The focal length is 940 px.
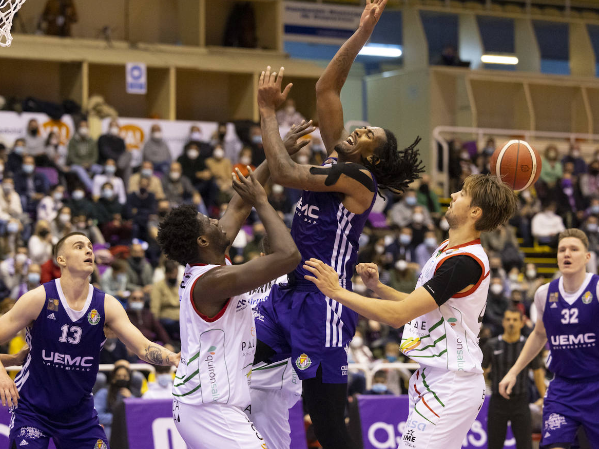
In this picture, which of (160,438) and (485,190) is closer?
(485,190)

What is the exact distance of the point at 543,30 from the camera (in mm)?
24220

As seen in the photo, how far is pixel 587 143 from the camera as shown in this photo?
2300 centimetres

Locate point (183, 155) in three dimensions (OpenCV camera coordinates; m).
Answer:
(-2.03, -1.20, 16.30)

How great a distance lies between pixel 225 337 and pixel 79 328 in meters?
1.29

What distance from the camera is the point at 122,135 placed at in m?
17.2

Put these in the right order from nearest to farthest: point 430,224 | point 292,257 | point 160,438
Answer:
1. point 292,257
2. point 160,438
3. point 430,224

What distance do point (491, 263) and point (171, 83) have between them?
7454 mm

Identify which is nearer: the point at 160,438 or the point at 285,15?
the point at 160,438

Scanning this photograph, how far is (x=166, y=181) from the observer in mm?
15716

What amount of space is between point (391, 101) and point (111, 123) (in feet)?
29.0

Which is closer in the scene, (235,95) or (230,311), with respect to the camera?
(230,311)

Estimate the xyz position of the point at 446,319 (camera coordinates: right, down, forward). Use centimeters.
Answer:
(78, 51, 498)

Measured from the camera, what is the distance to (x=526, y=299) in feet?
49.6

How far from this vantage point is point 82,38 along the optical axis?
18.6 meters

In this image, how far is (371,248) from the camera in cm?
1505

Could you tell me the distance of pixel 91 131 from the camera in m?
16.7

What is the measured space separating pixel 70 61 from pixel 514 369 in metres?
13.2

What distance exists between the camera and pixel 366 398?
9.54 m

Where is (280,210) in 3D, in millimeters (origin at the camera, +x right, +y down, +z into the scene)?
(-313, -237, 15401)

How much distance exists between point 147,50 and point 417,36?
690 cm

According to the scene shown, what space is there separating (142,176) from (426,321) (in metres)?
10.6

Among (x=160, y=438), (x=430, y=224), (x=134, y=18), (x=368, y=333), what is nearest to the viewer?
(x=160, y=438)
